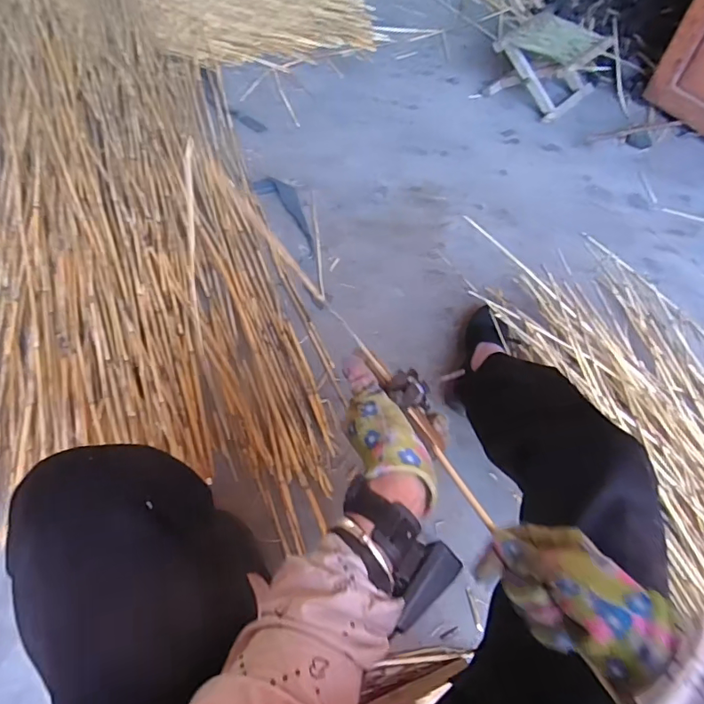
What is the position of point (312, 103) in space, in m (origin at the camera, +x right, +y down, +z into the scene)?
(-0.112, -0.703, 1.404)

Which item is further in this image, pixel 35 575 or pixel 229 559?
pixel 229 559

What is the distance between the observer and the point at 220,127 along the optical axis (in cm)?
129.9

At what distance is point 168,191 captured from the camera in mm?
1112

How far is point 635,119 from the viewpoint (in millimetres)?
1414

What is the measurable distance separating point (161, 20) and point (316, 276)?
1070 mm

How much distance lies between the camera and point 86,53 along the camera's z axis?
134.4cm

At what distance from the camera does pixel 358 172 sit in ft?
4.224

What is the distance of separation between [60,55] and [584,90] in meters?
1.467

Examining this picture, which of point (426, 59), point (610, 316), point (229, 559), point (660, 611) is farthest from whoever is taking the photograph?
point (426, 59)

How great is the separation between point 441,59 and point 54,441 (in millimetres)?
1520

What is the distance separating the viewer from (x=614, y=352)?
0.813 meters

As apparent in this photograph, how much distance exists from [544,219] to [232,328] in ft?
2.548

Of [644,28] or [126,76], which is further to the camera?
[644,28]

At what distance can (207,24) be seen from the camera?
1.544 meters

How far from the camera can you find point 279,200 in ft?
3.796

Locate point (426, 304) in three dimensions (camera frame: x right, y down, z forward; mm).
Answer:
(157, -100, 1039)

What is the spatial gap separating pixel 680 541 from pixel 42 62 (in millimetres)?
1707

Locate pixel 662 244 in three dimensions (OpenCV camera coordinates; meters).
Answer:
(0.732, -0.252, 1.153)

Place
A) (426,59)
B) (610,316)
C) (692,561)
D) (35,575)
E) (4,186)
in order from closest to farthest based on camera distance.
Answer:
1. (35,575)
2. (692,561)
3. (610,316)
4. (4,186)
5. (426,59)

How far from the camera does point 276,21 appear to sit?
5.184 ft

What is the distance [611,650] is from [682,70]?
159.7cm

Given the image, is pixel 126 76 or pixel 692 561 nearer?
pixel 692 561
